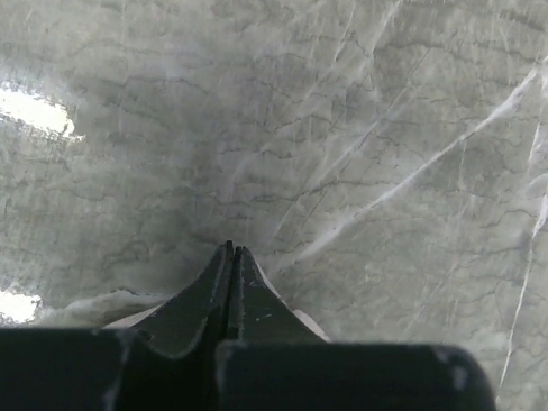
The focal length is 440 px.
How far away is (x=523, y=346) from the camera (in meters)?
0.21

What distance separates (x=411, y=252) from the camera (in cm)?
18.0

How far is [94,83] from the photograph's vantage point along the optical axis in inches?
5.15

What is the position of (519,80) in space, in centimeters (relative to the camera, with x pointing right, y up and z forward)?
(10.0, 5.1, 18.2)

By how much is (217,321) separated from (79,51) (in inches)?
3.69

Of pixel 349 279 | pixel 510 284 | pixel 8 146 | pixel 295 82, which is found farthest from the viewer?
pixel 510 284

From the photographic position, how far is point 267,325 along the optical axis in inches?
3.24

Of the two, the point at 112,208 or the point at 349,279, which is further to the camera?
the point at 349,279

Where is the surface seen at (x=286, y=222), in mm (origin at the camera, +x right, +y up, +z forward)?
(5, -6, 160)

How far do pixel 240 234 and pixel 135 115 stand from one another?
0.176 feet

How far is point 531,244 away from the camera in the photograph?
20.1 cm

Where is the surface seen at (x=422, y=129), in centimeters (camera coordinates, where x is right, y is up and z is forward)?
(5.7, 2.9, 17.1)

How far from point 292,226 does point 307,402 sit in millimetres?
130

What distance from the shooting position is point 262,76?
14.7cm

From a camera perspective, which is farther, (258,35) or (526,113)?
(526,113)

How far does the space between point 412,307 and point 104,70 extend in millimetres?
148

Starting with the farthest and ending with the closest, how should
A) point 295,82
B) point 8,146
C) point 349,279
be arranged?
1. point 349,279
2. point 295,82
3. point 8,146

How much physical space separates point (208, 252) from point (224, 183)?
25 millimetres

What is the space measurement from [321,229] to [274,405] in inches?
5.34

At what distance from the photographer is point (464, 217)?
18.6cm

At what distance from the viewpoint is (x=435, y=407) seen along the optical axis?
31 mm

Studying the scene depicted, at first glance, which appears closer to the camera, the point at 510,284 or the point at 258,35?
the point at 258,35

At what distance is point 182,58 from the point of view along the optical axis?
138mm
